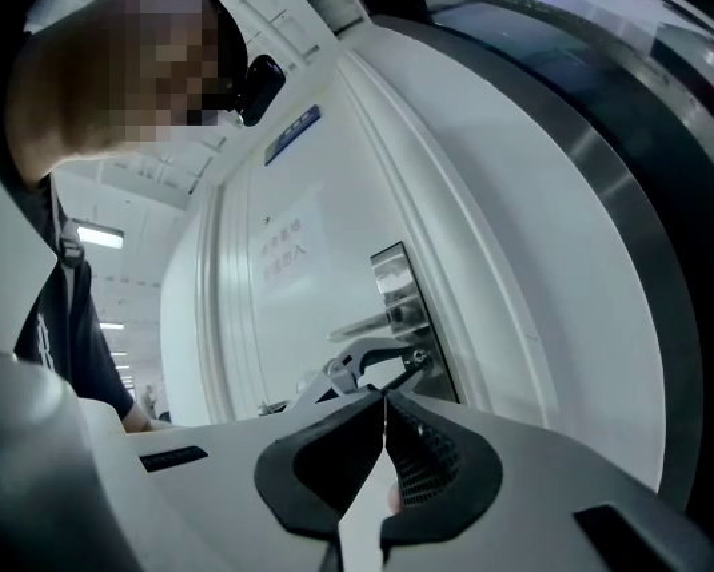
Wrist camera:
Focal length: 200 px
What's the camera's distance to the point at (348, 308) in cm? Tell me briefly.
Roughly 39.3 cm.
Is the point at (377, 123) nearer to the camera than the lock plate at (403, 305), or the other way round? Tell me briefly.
The lock plate at (403, 305), I think.
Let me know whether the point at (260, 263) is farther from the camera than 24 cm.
Yes.
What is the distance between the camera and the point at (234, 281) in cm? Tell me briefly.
Looks like 68.8 cm.
